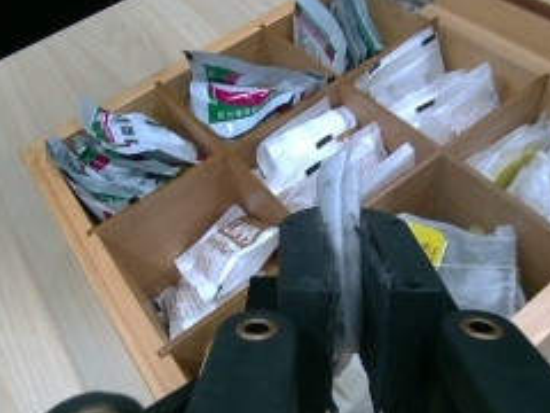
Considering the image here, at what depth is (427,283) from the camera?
76 mm

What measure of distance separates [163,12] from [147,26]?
2.3cm

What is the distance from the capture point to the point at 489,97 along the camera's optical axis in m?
0.250

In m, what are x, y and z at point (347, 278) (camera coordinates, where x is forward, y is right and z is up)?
(0.091, 0.013, -0.013)

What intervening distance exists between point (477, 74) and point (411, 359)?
21.0cm

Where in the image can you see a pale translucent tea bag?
(333, 184)

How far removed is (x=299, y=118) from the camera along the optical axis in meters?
0.246

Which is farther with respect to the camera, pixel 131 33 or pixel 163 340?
pixel 131 33

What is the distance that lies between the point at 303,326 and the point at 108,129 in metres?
0.196

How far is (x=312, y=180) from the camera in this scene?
22.4 centimetres

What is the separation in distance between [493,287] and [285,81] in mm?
142

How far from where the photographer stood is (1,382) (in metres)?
0.266

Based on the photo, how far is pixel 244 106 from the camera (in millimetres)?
266

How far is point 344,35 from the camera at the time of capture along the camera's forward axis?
266mm

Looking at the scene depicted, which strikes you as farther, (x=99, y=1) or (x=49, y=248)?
(x=99, y=1)

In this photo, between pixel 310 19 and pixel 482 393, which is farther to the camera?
pixel 310 19

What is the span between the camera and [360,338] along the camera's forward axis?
91 mm

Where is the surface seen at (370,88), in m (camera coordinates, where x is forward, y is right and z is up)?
(0.259, 0.050, 0.061)
